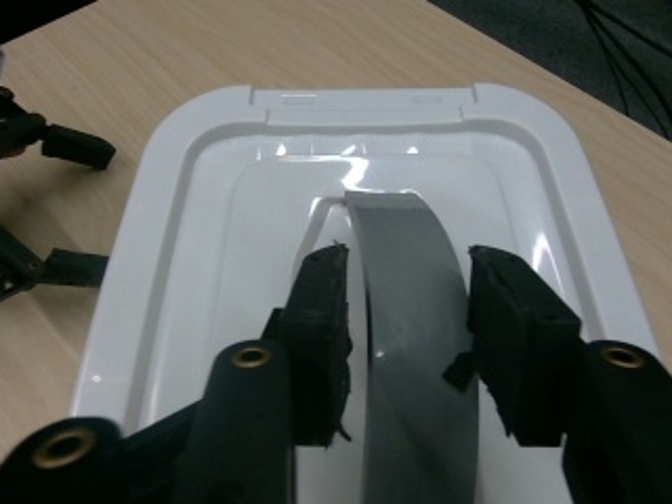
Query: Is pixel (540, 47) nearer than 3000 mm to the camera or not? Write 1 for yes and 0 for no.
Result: 1
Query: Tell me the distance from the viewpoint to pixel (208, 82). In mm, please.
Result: 384 mm
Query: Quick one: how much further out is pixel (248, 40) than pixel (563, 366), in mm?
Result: 337 mm
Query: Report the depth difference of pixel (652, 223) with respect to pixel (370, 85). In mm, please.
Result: -74 mm
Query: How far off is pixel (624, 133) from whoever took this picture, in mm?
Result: 347 mm
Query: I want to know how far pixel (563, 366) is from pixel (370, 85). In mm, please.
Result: 345 mm
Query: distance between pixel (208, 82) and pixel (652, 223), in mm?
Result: 357 mm
